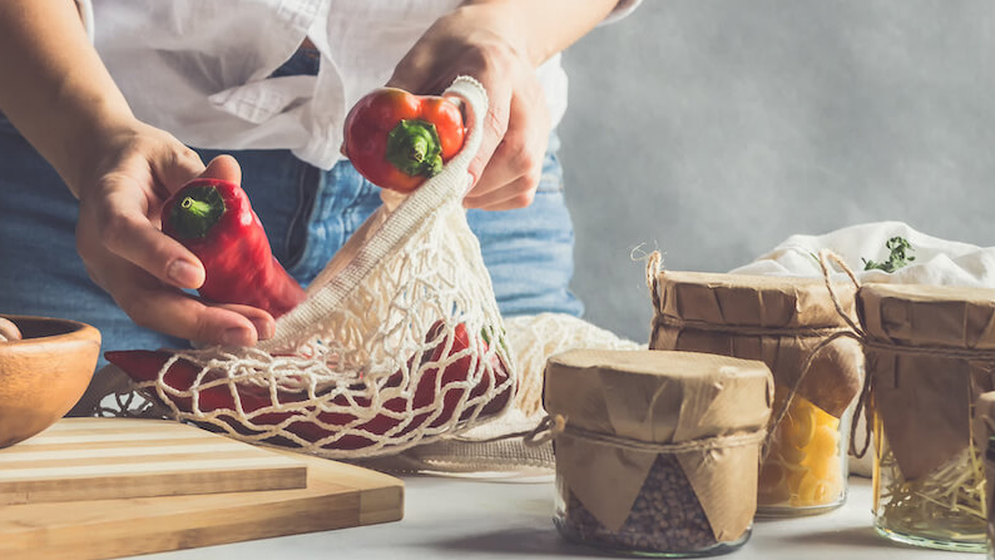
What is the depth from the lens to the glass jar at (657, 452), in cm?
60.8
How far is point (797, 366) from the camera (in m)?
0.72
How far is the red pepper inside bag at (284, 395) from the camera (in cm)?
83.0
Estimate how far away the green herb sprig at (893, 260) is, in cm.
100.0
